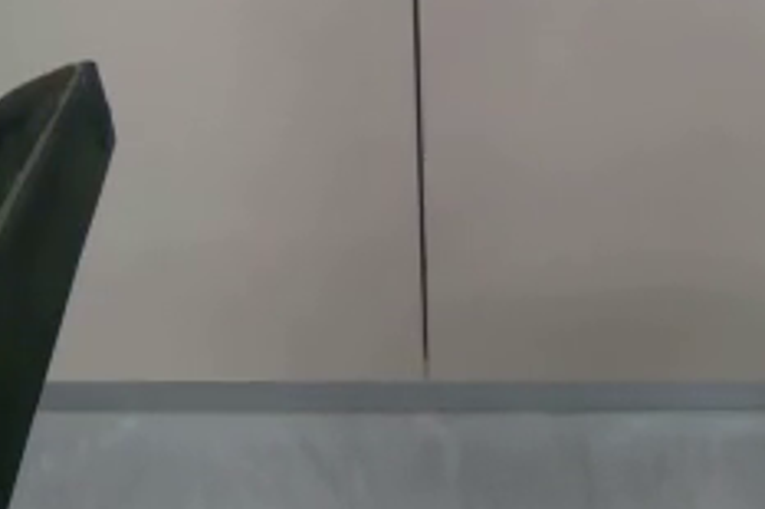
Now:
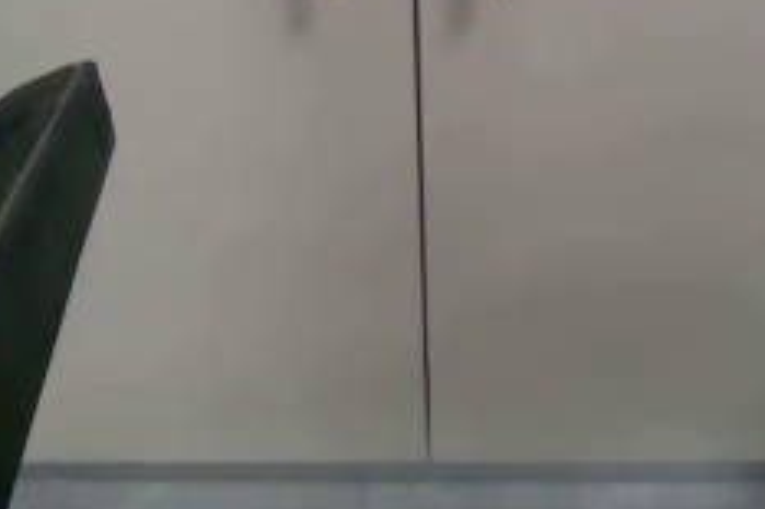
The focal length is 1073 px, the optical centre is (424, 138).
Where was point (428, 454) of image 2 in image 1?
[426, 374]
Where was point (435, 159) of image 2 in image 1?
[432, 7]
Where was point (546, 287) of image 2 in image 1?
[556, 169]
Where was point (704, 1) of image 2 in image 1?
out of view
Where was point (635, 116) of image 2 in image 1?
out of view
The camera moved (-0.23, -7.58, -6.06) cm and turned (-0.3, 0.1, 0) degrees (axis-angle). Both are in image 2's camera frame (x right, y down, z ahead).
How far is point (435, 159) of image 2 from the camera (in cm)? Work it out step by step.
Match in image 1: (432, 7)
Lens distortion: small
Without the rotation = (432, 7) rotated by (0.3, -0.1, 0) degrees = (430, 1)
Shift in y = 1 - 159 = -158 px
Pixels from centre = 1 - 138 = -137 px
Depth = (focal length · move down - pixels from centre · move ahead) / shift = (1073 · (-7.58) - (-137) · (-6.06)) / (-158) = (-8133.34 - 830.22) / (-158) = -8963.56 / (-158) = 56.7 cm
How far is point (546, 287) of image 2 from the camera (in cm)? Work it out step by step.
Match in image 1: (556, 169)
Lens distortion: small
Without the rotation = (556, 169) rotated by (0.3, -0.1, 0) degrees = (554, 163)
Shift in y = 163 - 287 = -124 px
Pixels from centre = 163 - 138 = 25 px
Depth = (focal length · move down - pixels from centre · move ahead) / shift = (1073 · (-7.58) - 25 · (-6.06)) / (-124) = (-8133.34 - (-151.5)) / (-124) = -7981.84 / (-124) = 64.4 cm
